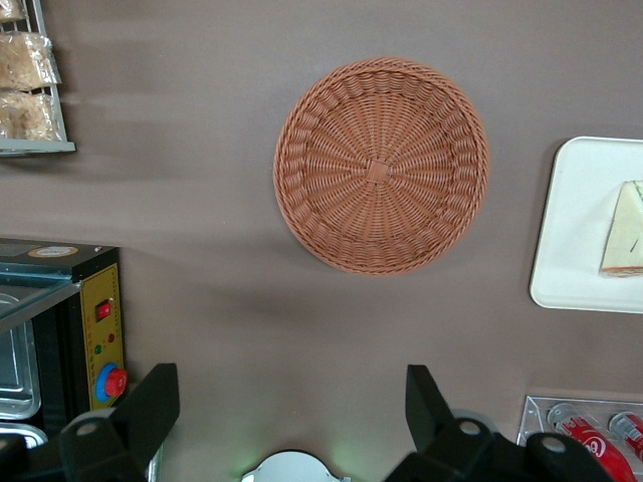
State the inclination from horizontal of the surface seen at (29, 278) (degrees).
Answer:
7
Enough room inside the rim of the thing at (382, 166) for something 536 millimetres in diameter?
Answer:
Nope
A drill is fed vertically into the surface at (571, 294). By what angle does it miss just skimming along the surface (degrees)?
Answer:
88
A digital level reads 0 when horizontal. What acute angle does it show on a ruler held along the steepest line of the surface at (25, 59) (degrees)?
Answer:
10
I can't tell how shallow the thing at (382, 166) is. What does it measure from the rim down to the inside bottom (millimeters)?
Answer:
48
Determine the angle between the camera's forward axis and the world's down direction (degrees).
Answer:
13
